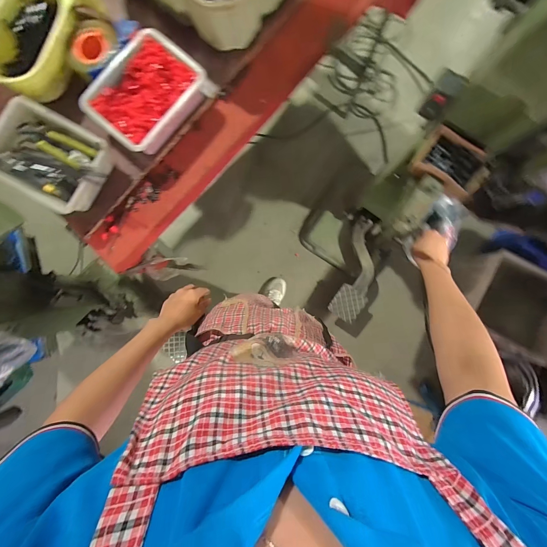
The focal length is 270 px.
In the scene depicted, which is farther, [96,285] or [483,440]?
[96,285]

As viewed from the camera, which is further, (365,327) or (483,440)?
(365,327)

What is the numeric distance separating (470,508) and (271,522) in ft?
0.427

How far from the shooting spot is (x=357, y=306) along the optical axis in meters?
1.280

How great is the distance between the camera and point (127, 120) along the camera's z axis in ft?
1.961

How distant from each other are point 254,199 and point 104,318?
3.041ft

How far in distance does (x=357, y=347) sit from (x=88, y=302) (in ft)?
4.278

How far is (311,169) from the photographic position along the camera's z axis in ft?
4.758

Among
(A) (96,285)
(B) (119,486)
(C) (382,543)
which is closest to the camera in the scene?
(C) (382,543)

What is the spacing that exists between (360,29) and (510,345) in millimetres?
1807

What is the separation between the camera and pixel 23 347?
67.4 cm

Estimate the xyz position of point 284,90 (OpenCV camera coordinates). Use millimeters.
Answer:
(26, -455, 668)

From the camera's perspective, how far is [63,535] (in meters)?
0.150

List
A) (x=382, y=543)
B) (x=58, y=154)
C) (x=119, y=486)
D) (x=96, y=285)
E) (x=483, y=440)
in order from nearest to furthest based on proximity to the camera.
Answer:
(x=382, y=543), (x=119, y=486), (x=483, y=440), (x=58, y=154), (x=96, y=285)

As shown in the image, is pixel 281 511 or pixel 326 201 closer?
pixel 281 511

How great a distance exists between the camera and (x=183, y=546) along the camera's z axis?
122mm

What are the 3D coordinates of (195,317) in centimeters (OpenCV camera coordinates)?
(-16.2, 9.2, 55.6)

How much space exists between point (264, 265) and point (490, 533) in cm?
129.5

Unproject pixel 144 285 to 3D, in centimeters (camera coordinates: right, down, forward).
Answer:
(-64.2, 6.2, 133.6)

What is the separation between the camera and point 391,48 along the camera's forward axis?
57.30 inches

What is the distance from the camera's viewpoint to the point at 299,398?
0.730 feet

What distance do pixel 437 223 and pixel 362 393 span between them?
0.611 m

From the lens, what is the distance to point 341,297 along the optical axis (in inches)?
50.70
